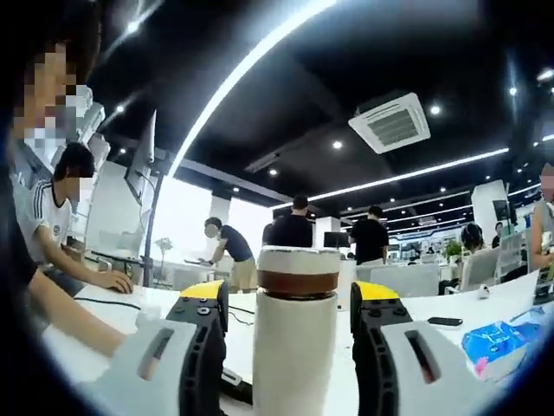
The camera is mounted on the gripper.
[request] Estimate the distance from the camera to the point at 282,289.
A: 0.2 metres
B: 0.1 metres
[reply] B
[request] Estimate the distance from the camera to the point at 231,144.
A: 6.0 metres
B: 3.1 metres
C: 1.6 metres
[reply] B
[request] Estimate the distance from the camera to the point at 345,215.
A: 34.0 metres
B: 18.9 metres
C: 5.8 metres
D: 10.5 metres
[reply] C
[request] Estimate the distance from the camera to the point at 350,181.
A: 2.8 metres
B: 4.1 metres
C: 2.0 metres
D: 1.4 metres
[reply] B
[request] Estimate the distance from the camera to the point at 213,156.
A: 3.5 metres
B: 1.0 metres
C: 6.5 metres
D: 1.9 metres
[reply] A
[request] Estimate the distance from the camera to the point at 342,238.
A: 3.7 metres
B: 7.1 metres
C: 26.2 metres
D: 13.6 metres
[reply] A
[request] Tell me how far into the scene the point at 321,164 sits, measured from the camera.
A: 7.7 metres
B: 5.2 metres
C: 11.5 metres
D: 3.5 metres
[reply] D
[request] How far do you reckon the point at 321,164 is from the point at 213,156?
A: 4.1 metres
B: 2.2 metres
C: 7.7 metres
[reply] B
